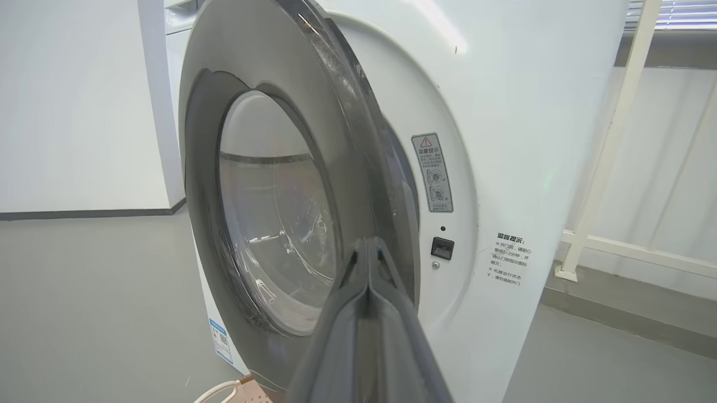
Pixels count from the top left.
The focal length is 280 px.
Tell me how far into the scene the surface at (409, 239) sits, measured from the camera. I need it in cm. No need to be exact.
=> I'd say 15 centimeters.
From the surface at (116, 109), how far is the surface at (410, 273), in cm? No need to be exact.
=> Approximately 212 centimeters.
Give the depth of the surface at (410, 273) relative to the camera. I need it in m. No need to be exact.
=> Maybe 0.16 meters.
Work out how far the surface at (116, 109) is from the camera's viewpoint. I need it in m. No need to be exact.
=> It's about 1.56 meters away.
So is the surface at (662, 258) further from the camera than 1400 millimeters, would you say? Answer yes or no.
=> No.
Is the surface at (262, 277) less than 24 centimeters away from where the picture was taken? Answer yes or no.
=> No.
